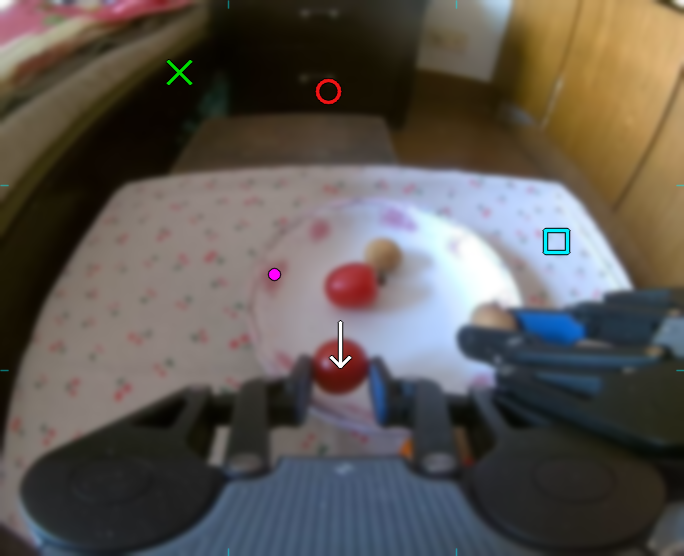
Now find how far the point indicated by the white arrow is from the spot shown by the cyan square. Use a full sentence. As the crow flies, the spot shown by the cyan square to the point indicated by the white arrow is 288mm.
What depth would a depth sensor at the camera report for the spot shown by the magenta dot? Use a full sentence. In camera coordinates, the spot shown by the magenta dot has a depth of 224mm.
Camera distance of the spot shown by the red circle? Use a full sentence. From where the picture was taken, the spot shown by the red circle is about 828mm away.
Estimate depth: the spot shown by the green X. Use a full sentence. The distance from the camera to the spot shown by the green X is 521mm.
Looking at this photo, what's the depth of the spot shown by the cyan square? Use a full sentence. The spot shown by the cyan square has a depth from the camera of 297mm.
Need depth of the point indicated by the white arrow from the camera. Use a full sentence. The point indicated by the white arrow has a depth from the camera of 140mm.
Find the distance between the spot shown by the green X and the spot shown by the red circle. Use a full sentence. The real-world distance between the spot shown by the green X and the spot shown by the red circle is approximately 435mm.
